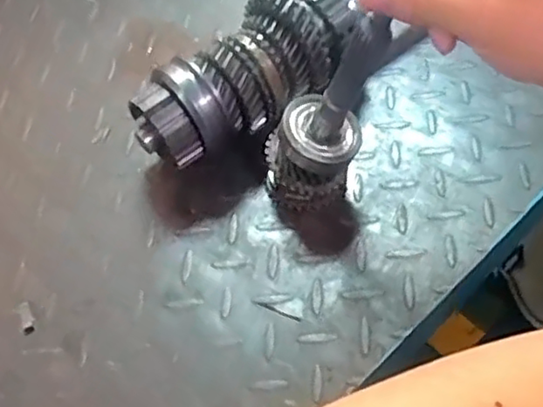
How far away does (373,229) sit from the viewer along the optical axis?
422 mm

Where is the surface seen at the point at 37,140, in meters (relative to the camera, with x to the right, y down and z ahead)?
(-0.174, -0.046, 0.496)

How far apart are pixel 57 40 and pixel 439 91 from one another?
322 mm

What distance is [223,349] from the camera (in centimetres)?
38.2

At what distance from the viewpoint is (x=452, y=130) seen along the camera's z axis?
1.540ft

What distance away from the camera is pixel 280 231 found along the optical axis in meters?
0.428

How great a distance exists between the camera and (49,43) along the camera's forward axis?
570 mm

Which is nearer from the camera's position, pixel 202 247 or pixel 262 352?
pixel 262 352

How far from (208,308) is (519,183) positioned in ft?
0.729

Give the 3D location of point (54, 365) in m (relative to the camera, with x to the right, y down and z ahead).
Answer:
(-0.128, 0.096, 0.386)

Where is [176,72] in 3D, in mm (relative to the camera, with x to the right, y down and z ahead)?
(-60, -83, 427)

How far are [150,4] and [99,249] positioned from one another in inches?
10.14

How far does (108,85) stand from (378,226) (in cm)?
25.5

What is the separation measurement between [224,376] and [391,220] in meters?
0.148

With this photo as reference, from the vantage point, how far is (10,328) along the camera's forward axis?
0.403 metres

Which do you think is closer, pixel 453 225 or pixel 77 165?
pixel 453 225

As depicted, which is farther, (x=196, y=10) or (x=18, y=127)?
(x=196, y=10)

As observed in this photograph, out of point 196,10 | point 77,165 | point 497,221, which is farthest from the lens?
point 196,10

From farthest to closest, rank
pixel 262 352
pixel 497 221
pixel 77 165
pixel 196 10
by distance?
1. pixel 196 10
2. pixel 77 165
3. pixel 497 221
4. pixel 262 352

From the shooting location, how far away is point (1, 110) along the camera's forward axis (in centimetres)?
51.8

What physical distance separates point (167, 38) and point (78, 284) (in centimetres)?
23.7

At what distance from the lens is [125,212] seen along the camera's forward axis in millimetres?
445

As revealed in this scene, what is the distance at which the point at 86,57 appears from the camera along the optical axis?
1.833 feet
